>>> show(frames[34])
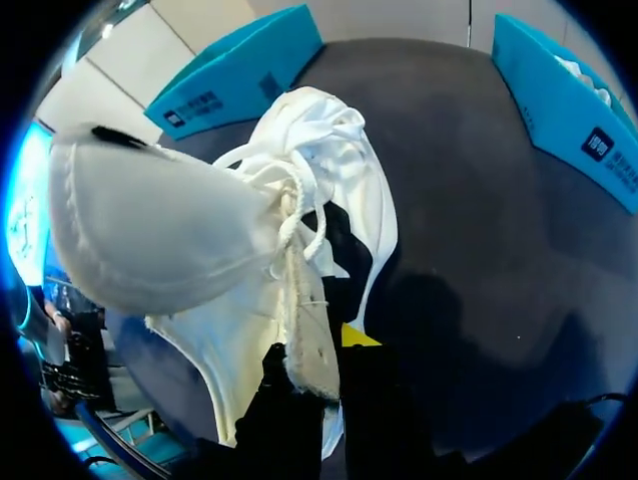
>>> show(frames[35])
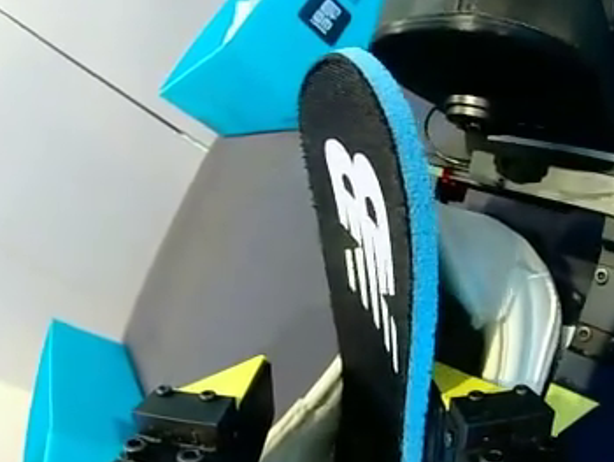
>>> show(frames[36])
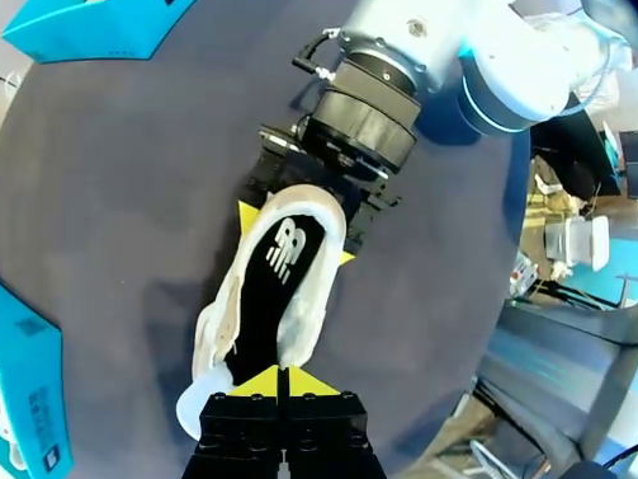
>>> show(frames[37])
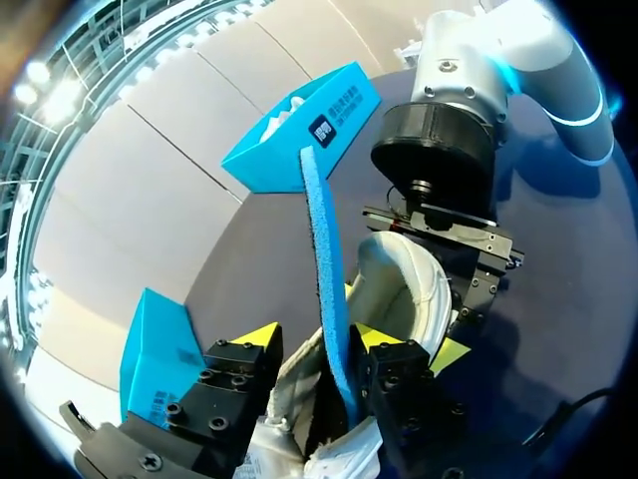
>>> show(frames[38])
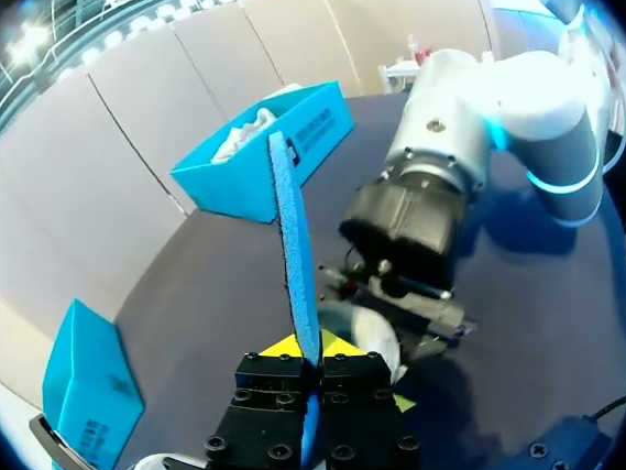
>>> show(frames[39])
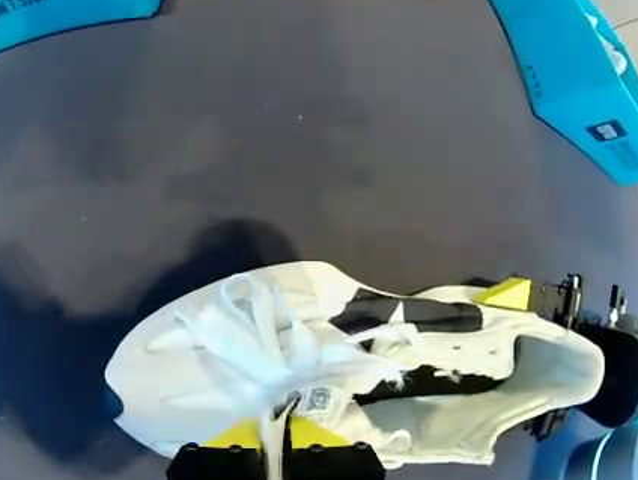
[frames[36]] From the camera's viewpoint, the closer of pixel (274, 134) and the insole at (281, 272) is pixel (274, 134).
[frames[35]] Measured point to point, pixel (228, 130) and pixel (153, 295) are 28.6 centimetres apart.
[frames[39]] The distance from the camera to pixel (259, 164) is 19.8 centimetres.
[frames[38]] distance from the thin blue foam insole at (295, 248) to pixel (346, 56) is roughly 261.5 centimetres
